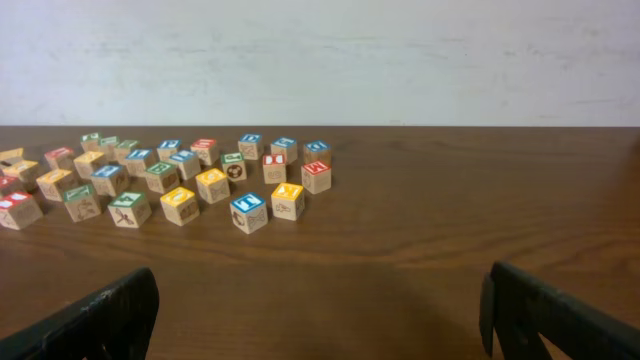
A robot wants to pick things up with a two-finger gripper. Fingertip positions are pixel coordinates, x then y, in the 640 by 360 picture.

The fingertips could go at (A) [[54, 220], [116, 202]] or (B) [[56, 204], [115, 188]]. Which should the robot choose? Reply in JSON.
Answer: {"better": "A", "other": "misses"}

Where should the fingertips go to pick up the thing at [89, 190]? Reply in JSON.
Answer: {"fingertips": [[61, 217], [111, 200]]}

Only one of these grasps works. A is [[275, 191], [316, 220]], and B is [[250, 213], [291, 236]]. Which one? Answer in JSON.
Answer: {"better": "A", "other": "misses"}

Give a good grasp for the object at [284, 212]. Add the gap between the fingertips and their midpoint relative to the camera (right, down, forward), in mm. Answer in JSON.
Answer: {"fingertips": [[270, 202], [309, 211]], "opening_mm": 53, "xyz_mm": [-33, 35, 390]}

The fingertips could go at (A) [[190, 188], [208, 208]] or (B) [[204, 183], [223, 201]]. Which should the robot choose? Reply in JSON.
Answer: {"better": "B", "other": "slips"}

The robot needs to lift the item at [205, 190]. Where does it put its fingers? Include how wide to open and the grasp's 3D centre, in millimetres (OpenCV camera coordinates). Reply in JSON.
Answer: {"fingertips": [[195, 200], [231, 183]], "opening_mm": 52, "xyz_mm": [-133, 18, 422]}

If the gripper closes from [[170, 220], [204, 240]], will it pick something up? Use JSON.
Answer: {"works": false, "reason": "finger_hits_object"}

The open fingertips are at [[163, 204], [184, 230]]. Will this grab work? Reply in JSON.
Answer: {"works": true}

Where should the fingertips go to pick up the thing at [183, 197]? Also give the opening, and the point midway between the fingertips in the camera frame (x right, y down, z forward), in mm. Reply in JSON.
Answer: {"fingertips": [[162, 226], [198, 199]], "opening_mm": 57, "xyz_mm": [-161, 40, 387]}

